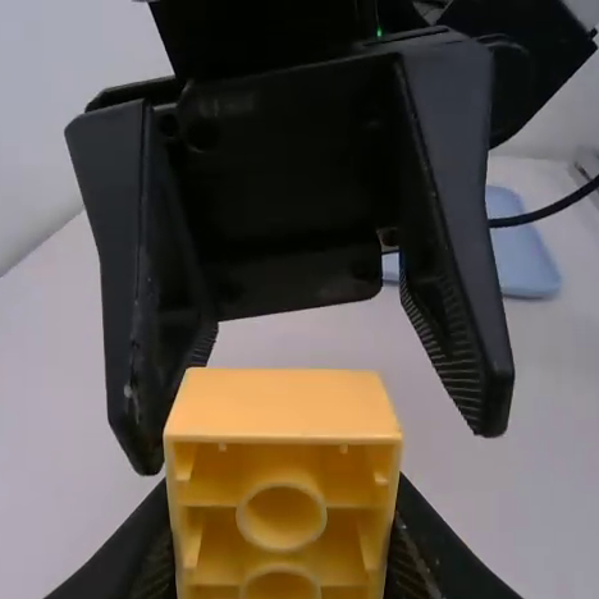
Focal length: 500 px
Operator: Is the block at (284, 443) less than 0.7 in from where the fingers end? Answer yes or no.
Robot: No
